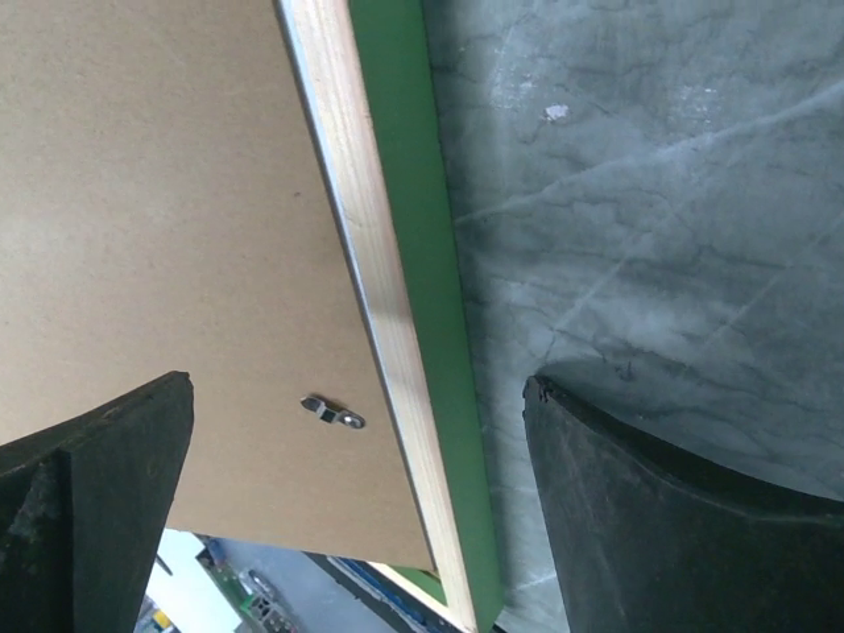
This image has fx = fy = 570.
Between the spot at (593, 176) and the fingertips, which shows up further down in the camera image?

In the camera image, the fingertips appear further down.

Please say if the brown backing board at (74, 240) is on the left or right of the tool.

Left, no doubt.

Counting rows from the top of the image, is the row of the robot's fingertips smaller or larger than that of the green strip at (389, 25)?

The row number is larger for the robot's fingertips.

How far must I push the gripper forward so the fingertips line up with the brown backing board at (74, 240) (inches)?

The brown backing board at (74, 240) is 1.9 in ahead.

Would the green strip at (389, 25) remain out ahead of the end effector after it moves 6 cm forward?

No

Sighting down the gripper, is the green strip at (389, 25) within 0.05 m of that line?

No

